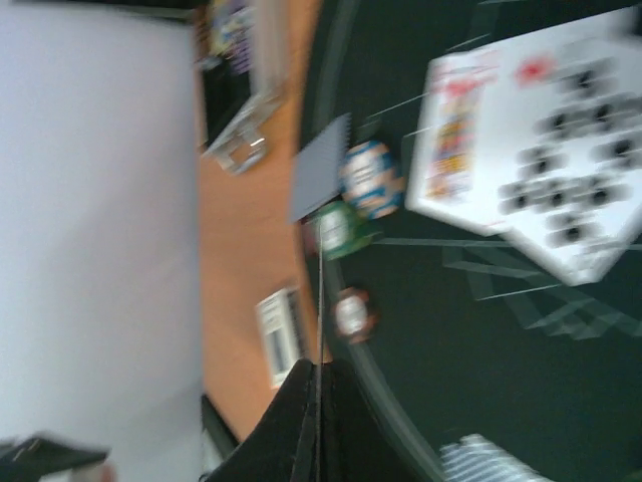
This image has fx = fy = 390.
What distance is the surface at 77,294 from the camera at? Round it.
66 cm, roughly.
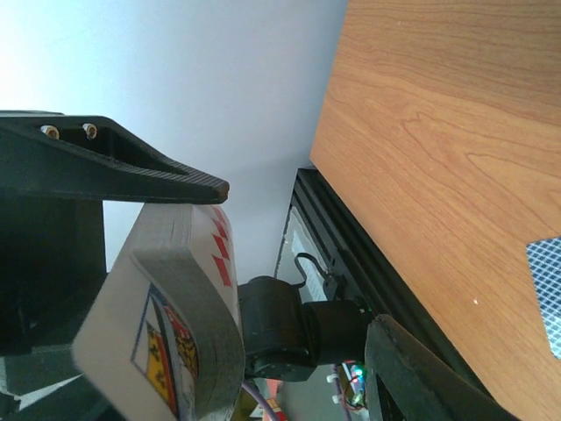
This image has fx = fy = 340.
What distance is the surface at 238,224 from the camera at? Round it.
63 cm, roughly.
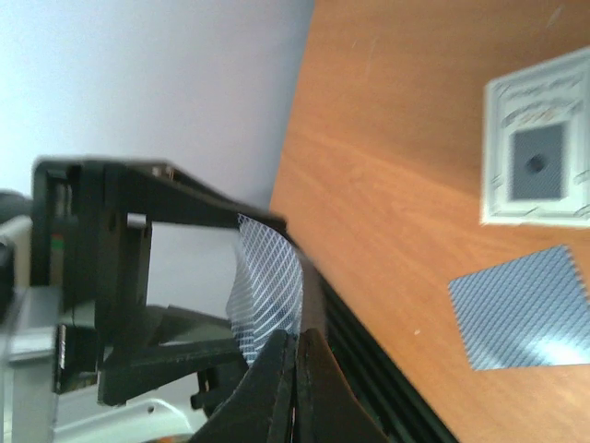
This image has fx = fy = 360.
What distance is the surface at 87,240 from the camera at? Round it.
14 cm, roughly.
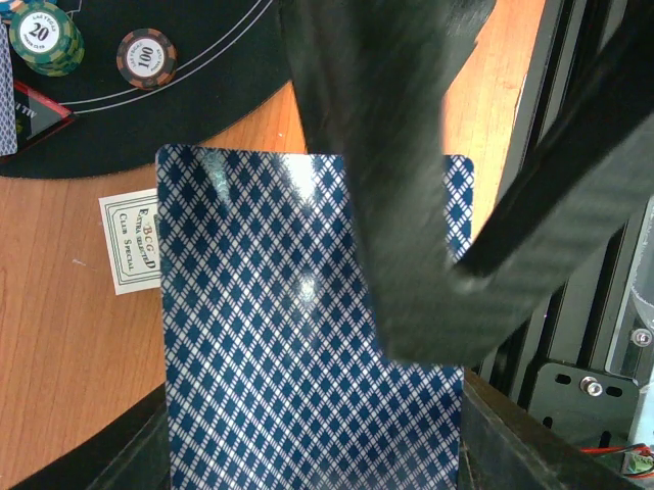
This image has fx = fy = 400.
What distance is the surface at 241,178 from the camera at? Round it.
7 cm, roughly.
